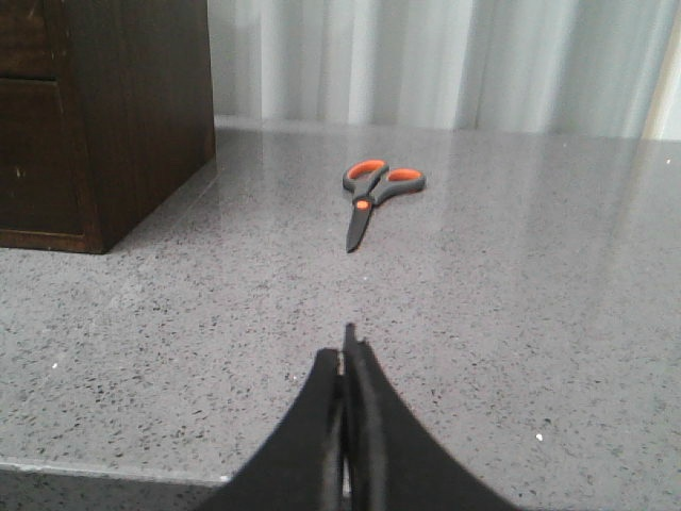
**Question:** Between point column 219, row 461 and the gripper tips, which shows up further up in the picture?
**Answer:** the gripper tips

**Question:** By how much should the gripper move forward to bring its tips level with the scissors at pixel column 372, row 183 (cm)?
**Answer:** 38.4

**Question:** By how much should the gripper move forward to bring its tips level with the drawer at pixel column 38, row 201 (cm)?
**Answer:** 22.8

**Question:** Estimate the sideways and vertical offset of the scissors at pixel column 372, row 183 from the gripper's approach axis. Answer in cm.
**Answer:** 2.8 right / 5.0 down

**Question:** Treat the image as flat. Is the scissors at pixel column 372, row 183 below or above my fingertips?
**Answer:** above

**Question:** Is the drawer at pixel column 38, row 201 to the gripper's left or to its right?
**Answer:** left

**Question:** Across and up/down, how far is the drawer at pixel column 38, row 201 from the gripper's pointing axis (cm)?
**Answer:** 19.7 left / 2.3 down

